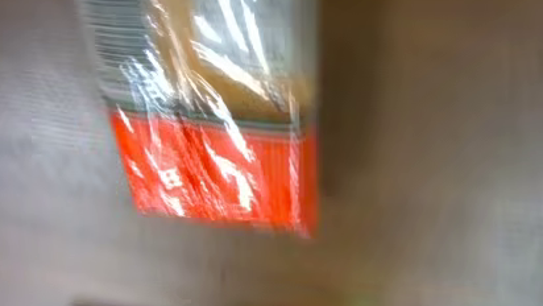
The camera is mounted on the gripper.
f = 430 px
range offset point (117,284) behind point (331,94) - 3.5 inches
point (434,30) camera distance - 6.1 inches
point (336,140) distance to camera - 7.3 inches
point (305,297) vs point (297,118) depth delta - 3.7 inches
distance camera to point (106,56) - 6.1 inches
